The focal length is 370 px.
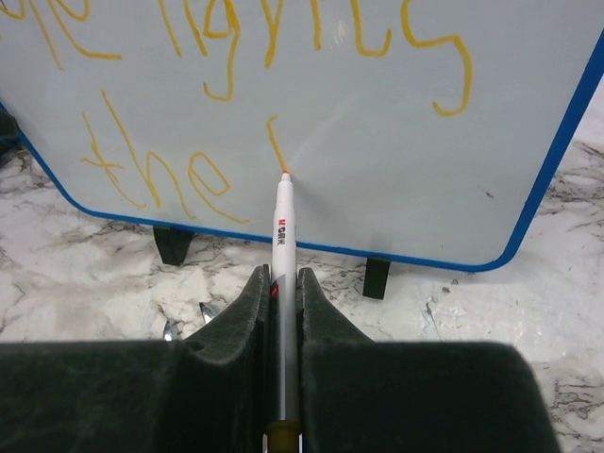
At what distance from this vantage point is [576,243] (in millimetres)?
223

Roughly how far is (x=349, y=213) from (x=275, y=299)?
10.1 cm

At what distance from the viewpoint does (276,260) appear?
144 millimetres

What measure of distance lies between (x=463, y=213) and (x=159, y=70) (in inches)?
6.49

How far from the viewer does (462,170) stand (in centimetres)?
17.2

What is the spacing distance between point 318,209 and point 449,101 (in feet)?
0.291

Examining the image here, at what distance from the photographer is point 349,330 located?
86mm

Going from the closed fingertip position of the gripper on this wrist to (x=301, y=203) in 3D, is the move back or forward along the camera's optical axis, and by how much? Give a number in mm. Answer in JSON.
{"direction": "forward", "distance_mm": 61}

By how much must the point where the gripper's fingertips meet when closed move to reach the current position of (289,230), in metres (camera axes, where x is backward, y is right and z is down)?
(-0.007, -0.001, -0.019)

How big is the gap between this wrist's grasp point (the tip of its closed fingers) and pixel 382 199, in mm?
75

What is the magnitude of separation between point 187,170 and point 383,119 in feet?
0.381

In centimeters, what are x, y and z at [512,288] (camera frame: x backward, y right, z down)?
(-22.0, 12.5, 3.5)

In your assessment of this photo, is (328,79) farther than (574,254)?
No

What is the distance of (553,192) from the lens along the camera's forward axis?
0.236 metres

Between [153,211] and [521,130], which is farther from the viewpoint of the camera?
[153,211]

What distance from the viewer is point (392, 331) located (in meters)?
0.224

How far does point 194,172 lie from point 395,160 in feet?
0.374

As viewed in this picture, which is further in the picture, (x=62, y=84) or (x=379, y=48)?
(x=62, y=84)

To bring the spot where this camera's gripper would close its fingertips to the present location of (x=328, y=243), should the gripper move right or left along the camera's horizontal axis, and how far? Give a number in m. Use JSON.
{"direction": "right", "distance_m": 0.021}

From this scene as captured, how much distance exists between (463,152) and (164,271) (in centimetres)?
21.2

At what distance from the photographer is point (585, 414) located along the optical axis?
0.191 meters

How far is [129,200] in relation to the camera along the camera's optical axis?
0.248m

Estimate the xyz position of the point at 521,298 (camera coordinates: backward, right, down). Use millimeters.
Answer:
(-217, 128, 41)

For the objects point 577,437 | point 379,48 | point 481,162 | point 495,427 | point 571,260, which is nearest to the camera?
point 495,427

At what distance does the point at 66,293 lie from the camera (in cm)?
27.8

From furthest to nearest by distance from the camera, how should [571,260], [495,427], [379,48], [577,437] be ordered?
[571,260], [577,437], [379,48], [495,427]

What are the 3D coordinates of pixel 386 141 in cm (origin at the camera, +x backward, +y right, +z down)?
(-17.1, 3.8, -4.1)
